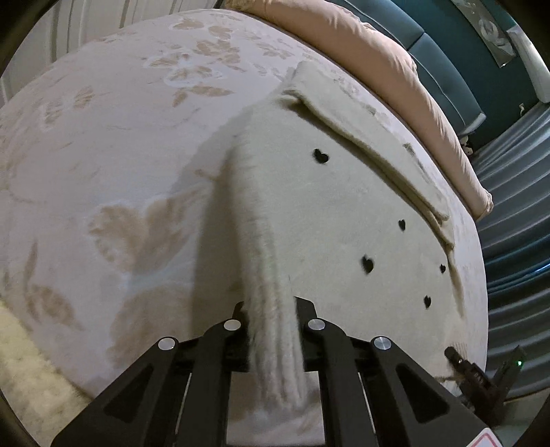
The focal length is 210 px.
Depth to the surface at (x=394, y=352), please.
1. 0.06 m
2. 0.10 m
1
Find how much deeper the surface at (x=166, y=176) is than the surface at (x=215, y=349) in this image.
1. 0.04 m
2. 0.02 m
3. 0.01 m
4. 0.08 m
4
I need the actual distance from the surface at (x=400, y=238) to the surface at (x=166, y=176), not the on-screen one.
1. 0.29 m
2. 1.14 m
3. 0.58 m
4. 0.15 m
1
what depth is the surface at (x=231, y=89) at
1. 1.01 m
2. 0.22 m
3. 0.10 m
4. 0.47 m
2
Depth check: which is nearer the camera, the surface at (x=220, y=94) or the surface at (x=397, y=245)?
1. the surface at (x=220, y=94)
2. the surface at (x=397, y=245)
1
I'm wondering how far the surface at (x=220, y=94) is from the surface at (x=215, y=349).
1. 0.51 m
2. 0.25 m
2
